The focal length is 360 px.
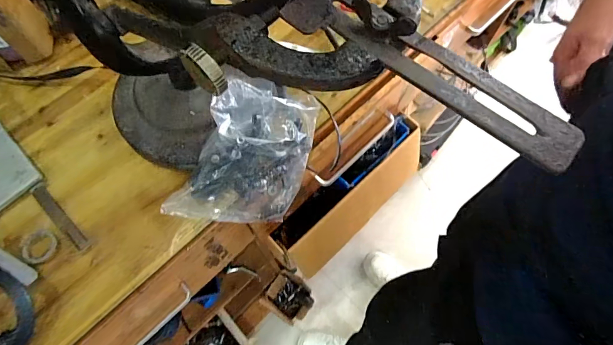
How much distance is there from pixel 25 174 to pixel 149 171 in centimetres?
17.8

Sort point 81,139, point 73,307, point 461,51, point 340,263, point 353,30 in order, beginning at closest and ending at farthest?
point 353,30, point 73,307, point 81,139, point 461,51, point 340,263

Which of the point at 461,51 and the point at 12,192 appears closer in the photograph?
the point at 12,192

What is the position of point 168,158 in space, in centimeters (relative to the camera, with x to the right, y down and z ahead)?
(-19.8, -2.0, 52.5)

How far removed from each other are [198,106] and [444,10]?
479 millimetres

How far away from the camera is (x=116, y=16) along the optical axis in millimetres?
346

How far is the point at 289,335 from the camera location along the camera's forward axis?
1190 mm

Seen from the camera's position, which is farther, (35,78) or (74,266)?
(35,78)

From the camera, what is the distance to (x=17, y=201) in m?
0.534

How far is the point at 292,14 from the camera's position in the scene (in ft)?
0.623

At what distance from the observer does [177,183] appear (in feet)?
1.815

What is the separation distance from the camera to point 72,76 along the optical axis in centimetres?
61.2

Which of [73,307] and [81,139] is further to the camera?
[81,139]

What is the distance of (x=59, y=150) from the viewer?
0.577m

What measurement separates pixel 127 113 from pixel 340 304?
0.951 metres

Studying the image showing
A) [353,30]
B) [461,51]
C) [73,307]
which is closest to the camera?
[353,30]

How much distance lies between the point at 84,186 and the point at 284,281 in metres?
0.788

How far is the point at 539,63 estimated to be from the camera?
187.2cm

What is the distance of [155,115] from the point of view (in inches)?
21.05

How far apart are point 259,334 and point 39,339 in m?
0.791

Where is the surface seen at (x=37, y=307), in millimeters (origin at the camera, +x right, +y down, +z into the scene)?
(-356, 178, 481)

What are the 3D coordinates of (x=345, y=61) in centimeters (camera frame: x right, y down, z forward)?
(2.0, -5.6, 18.3)

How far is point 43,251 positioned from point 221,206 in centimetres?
25.3
